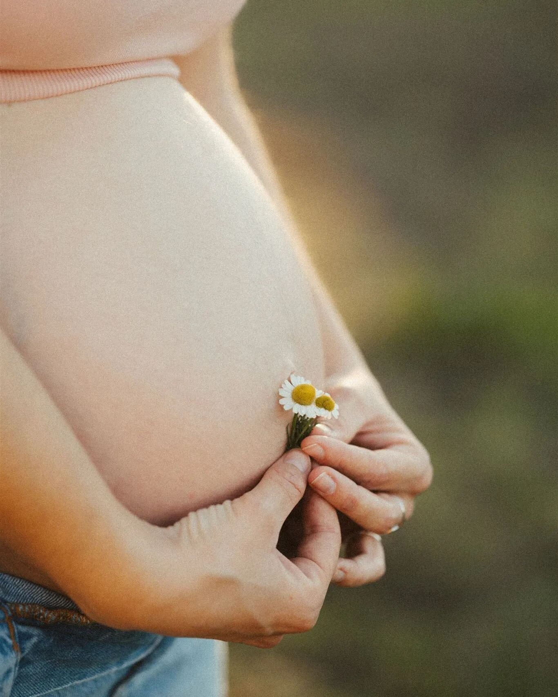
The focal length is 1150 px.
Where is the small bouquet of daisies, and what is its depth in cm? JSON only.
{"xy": [304, 408], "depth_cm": 59.2}
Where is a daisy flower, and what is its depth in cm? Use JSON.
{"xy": [300, 397], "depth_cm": 59.1}
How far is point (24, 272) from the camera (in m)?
0.549
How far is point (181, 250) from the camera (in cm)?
57.7
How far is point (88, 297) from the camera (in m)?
0.554
